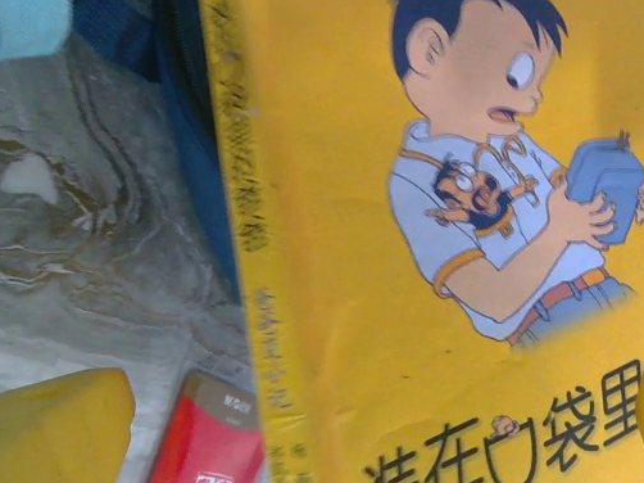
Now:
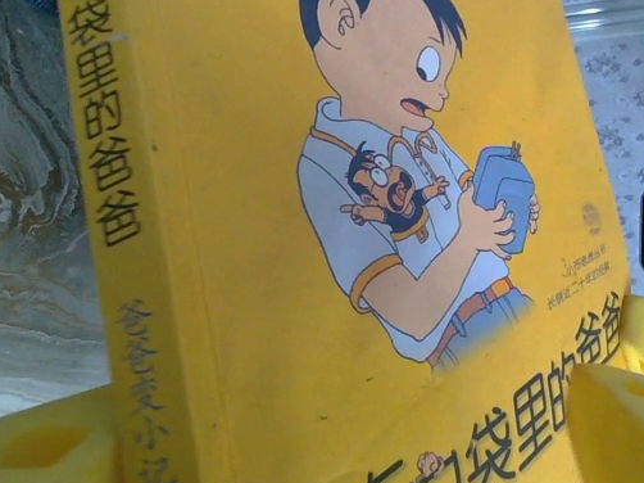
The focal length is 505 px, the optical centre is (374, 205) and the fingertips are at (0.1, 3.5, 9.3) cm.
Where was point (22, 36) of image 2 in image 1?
[94, 81]
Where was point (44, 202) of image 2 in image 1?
[115, 213]
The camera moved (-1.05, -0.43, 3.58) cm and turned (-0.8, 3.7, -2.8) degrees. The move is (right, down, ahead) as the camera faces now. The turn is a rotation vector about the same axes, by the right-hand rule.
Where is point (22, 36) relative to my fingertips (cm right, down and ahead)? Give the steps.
In image 1: (94, 81)
Lens distortion: small
With the camera's turn undone = (94, 81) rotated by (0.8, -3.7, 2.8) degrees = (56, 54)
Shift in x = 56 - 22 = 34 px
Pixels from centre = 56 - 374 = -318 px
Depth = (focal length * move right - pixels from centre * move ahead) / shift = (505 * (-1.05) - (-318) * 3.58) / 34 = (-530.25 - (-1138.44)) / 34 = 608.19 / 34 = 17.9 cm
Right of the camera ~ -12.7 cm
Down from the camera ~ -6.1 cm
From the fingertips = (right, down, depth) - fingertips = (-12.7, -6.1, 17.9) - (0.1, 3.5, 9.3) = (-12.8, -9.6, 8.6) cm
Between the fingers? no
